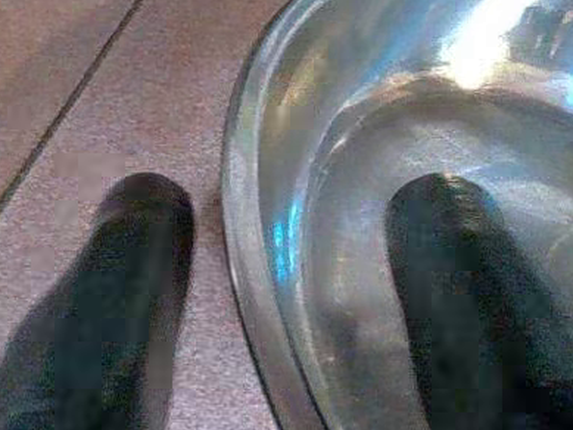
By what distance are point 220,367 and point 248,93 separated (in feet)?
0.164

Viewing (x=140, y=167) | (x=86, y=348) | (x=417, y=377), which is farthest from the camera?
(x=140, y=167)

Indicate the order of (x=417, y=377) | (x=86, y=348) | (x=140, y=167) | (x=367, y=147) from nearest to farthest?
1. (x=86, y=348)
2. (x=417, y=377)
3. (x=140, y=167)
4. (x=367, y=147)

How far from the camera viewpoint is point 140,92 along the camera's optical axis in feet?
0.459

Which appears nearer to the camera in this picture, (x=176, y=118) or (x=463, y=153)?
(x=176, y=118)

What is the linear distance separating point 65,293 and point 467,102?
14.2 centimetres

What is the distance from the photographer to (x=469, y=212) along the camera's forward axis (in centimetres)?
8.6

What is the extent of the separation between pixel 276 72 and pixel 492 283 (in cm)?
6.6

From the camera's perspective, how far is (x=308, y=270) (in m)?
0.132

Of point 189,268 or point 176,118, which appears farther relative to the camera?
point 176,118

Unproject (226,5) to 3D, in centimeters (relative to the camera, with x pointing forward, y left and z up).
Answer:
(16.7, 1.7, 6.1)

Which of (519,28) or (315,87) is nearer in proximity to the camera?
(315,87)

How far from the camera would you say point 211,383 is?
0.354ft

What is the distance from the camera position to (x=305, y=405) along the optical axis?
0.069 metres

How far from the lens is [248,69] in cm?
11.7

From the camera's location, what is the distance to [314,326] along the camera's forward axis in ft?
0.404

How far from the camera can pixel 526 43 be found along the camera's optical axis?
0.177 meters

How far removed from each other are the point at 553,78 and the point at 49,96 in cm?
14.7

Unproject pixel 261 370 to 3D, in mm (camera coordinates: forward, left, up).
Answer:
(72, 3, -19)

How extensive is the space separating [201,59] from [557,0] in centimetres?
10.4

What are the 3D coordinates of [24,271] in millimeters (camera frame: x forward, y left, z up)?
(109, 49, -11)

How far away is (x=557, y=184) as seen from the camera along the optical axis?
0.179 meters

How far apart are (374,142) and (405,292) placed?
3.09 inches
